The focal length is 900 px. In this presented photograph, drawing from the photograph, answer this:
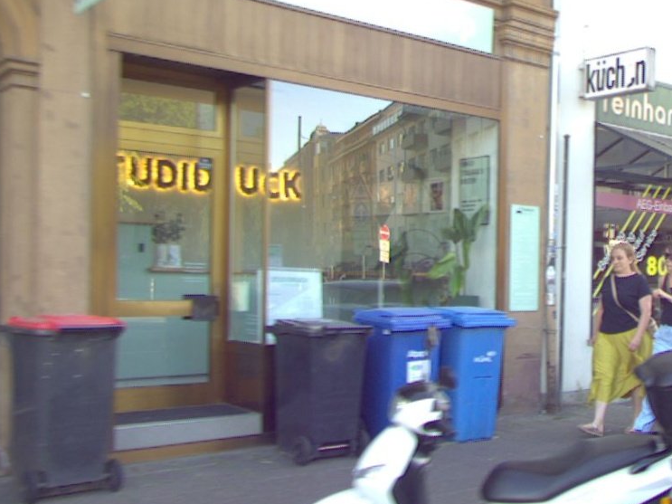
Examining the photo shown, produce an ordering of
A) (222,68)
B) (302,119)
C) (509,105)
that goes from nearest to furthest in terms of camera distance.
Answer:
(222,68)
(509,105)
(302,119)

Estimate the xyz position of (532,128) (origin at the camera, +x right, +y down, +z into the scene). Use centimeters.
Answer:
(195, -118, 872)

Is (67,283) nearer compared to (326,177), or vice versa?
(67,283)

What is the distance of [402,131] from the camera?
1057 centimetres

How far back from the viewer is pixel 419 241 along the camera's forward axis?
10257 millimetres

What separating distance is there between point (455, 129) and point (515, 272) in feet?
5.20

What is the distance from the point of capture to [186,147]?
737cm

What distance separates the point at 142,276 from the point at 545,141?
4.08 m

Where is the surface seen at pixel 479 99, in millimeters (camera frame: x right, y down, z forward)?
(1362, -1368, 8323)

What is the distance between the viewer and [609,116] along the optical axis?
9.44 meters

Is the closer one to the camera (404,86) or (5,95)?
(5,95)

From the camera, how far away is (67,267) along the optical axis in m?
6.19

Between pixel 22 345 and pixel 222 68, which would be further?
pixel 222 68

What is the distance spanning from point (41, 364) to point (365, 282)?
6.01m

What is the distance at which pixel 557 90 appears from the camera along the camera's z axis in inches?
347

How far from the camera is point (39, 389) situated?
5.52 m

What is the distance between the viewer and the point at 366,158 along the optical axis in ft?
36.7

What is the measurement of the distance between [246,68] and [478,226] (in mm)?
2917

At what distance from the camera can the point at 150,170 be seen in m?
10.1

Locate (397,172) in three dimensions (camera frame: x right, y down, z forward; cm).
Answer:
(75, -90, 1062)

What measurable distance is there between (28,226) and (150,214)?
236cm

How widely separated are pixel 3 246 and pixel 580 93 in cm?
577

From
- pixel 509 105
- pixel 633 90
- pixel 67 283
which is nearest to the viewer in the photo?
pixel 67 283
